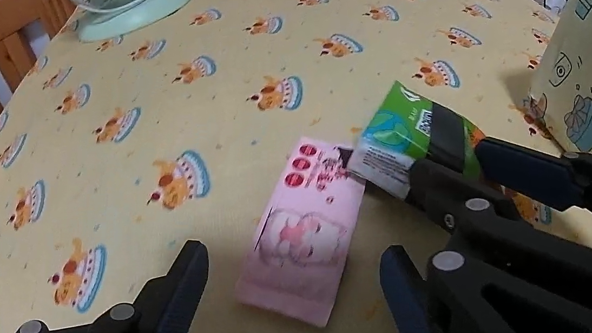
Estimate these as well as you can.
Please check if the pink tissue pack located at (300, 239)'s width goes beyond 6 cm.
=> no
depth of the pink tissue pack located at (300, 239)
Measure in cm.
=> 14.1
